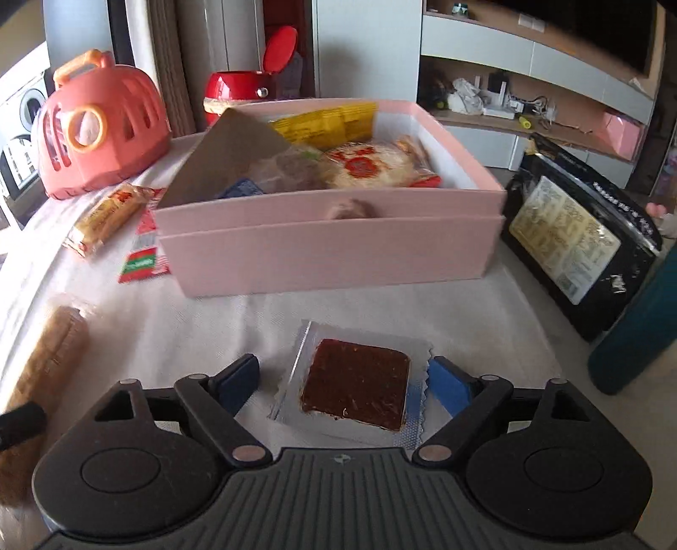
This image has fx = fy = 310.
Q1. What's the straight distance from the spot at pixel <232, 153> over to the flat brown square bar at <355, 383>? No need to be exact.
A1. ~240 mm.

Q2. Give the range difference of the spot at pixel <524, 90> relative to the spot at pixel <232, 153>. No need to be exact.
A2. ~1115 mm.

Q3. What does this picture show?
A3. It shows a black gripper at a cloth-covered table with packaged snacks and an open pink box.

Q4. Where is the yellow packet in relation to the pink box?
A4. The yellow packet is in the pink box.

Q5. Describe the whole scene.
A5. A black two-fingered gripper reaches over a table with a pale cloth, with a flat brown square in clear packaging between its fingers. Behind it is a pink box holding packaged snacks, with more wrapped items to the left and a black package to the right. In the background are a pink basket-like item with a handle, a red object, and white cabinets and shelves.

